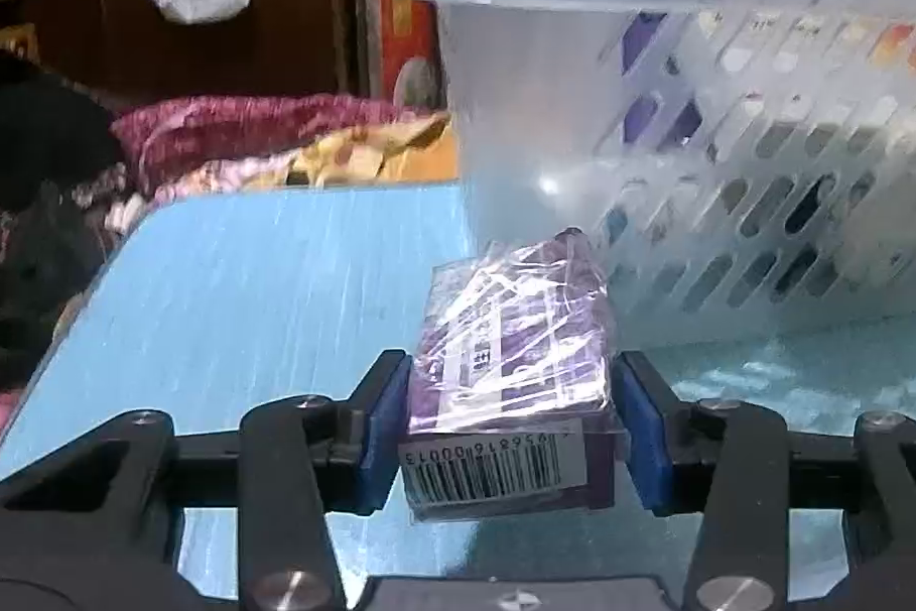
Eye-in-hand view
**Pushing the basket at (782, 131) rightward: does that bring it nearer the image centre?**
no

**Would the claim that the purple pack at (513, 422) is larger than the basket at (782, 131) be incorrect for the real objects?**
yes

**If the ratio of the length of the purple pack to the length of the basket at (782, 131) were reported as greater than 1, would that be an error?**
yes

